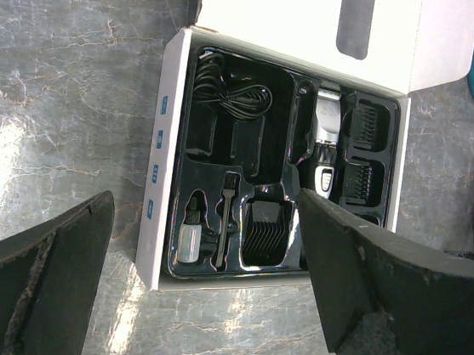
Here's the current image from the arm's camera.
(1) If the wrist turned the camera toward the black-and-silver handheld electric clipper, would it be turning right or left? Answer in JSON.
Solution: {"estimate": "right"}
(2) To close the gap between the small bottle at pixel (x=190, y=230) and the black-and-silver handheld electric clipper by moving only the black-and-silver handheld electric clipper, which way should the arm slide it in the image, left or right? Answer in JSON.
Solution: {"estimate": "left"}
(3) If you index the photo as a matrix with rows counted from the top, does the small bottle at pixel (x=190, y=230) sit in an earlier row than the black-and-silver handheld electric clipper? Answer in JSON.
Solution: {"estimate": "no"}
